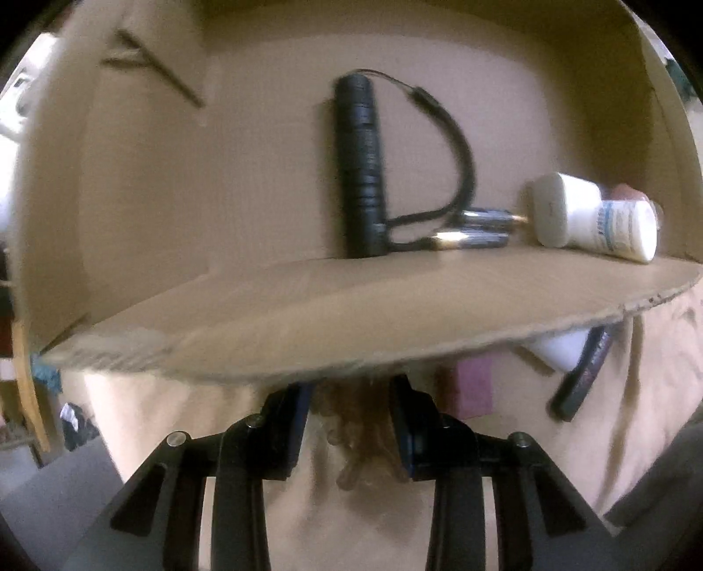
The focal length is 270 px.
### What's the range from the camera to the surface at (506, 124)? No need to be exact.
roughly 0.11 m

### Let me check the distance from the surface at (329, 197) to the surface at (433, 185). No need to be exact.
roughly 0.05 m

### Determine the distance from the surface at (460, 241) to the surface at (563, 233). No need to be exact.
roughly 0.06 m

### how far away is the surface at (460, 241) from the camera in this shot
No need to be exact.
roughly 0.12 m

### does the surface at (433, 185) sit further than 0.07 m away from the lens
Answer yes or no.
yes

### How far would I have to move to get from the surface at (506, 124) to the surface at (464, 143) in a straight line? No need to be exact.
roughly 0.04 m

